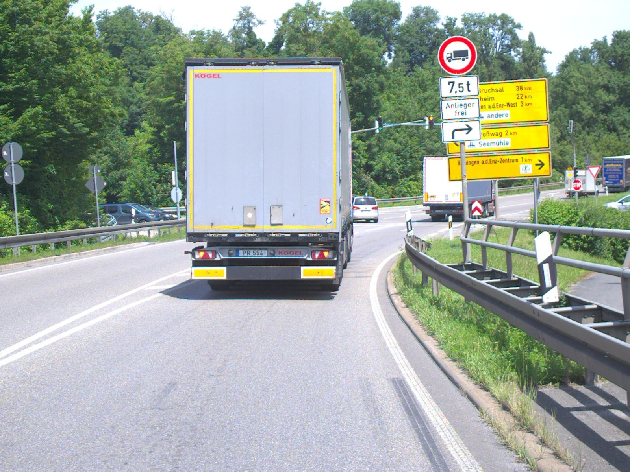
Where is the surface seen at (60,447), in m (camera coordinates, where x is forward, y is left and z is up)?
(8.60, 1.63, -1.34)

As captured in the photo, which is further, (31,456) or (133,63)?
(133,63)

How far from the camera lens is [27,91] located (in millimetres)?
43716

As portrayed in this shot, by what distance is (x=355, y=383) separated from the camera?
11861 millimetres

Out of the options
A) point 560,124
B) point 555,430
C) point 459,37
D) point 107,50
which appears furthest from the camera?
point 107,50

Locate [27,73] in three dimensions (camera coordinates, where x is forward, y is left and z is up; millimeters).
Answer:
(43341, 9265, 5207)

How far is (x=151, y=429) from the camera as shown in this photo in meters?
9.22

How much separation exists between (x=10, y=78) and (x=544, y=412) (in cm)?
3763

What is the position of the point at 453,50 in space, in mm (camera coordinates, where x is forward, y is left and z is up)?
(20645, -2109, 2824)

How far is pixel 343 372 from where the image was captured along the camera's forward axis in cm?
1266

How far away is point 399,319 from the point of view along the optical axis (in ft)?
60.5

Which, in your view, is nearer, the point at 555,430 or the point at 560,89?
the point at 555,430

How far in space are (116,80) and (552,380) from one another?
127 ft

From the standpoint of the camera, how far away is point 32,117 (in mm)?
42588

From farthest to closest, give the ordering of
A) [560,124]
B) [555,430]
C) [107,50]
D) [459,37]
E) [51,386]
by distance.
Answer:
[107,50] > [560,124] > [459,37] > [51,386] > [555,430]

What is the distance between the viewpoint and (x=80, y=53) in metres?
48.9

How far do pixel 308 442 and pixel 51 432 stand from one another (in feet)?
5.83

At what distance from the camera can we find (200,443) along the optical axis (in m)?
8.72

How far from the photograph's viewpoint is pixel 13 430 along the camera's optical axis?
9211mm

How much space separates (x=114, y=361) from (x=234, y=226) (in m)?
8.29

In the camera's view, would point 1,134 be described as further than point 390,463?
Yes

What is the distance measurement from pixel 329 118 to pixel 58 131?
80.0ft

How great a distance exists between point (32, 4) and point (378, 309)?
27.8 metres
